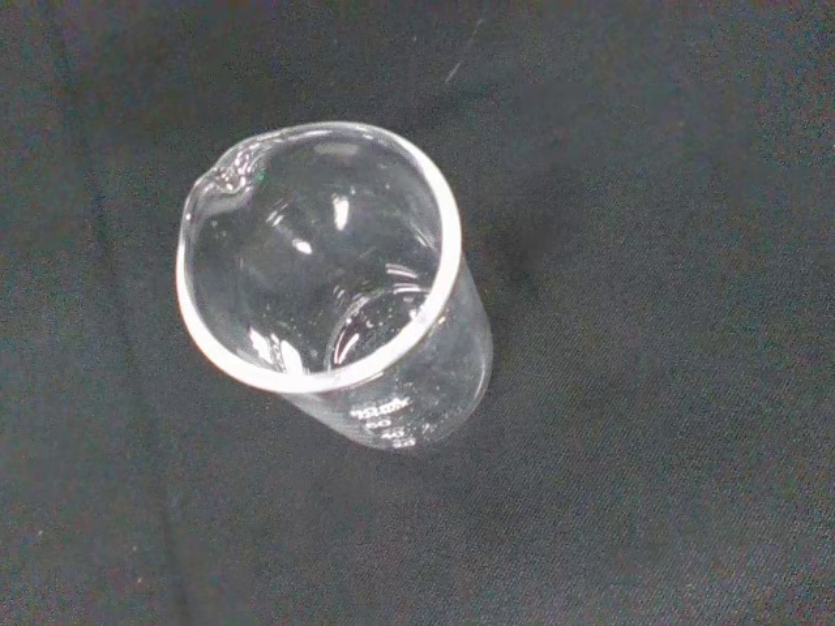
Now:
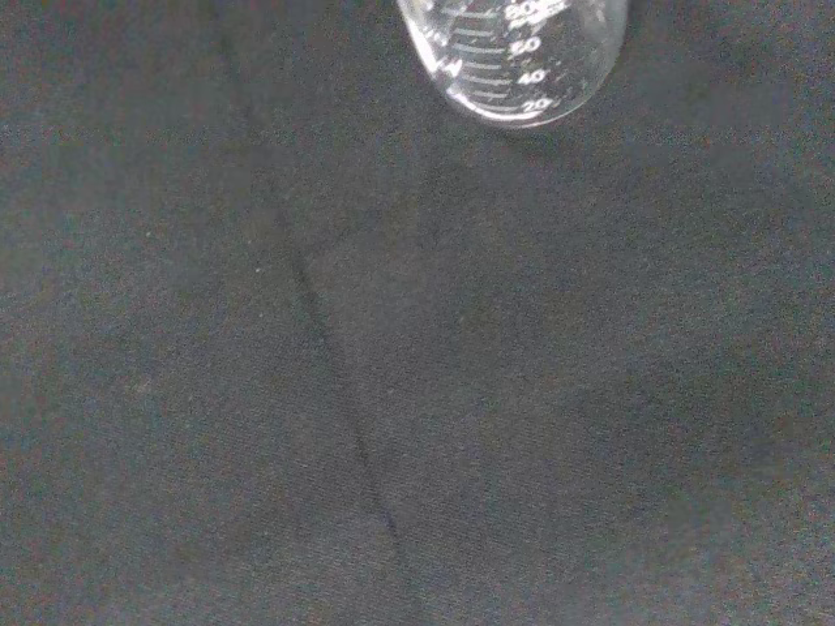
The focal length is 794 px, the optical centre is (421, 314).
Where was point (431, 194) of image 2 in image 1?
[311, 501]
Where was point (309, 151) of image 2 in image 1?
[199, 448]
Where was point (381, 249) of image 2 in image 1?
[260, 557]
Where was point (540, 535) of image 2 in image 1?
out of view
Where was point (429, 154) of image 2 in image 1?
[312, 459]
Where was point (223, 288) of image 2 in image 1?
[105, 589]
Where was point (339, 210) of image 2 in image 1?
[223, 512]
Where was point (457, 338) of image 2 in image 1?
out of view
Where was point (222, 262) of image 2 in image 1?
[106, 561]
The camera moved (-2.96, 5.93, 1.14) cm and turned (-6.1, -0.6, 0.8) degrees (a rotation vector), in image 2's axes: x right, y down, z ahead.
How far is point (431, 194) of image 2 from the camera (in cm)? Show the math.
Match in image 1: (311, 501)
Lens distortion: small
Without the rotation = (311, 501) rotated by (6.1, 0.6, -0.8) degrees = (323, 415)
Disparity in y = 415 − 194 = 221 px
Pixels from centre = 415 − 314 = 101 px
Depth = (focal length × move down − pixels from centre × move ahead) ÷ disparity = (794 × 5.93 − 101 × 1.14) ÷ 221 = (4708.42 − 115.14) ÷ 221 = 4593.28 ÷ 221 = 20.8 cm
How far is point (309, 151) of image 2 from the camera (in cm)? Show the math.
Match in image 1: (199, 448)
Lens distortion: small
Without the rotation = (199, 448) rotated by (6.1, 0.6, -0.8) degrees = (212, 365)
Disparity in y = 365 − 151 = 214 px
Pixels from centre = 365 − 314 = 51 px
Depth = (focal length × move down − pixels from centre × move ahead) ÷ disparity = (794 × 5.93 − 51 × 1.14) ÷ 214 = (4708.42 − 58.14) ÷ 214 = 4650.28 ÷ 214 = 21.7 cm
